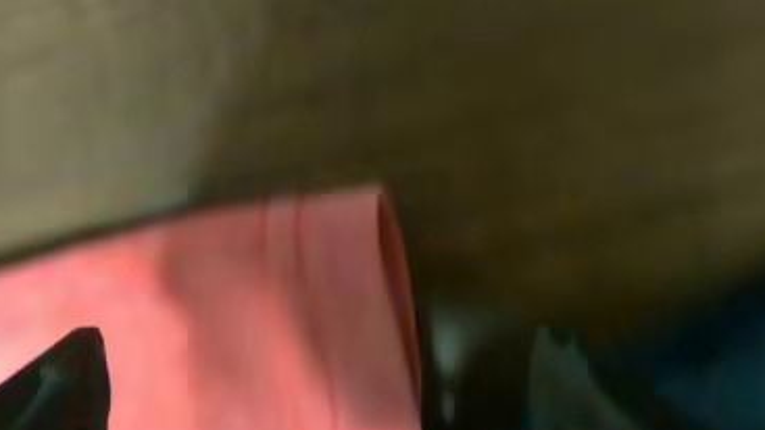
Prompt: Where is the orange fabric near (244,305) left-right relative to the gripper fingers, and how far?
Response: Left by 1.2 cm

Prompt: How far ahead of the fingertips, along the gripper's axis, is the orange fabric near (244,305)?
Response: About 1.8 cm

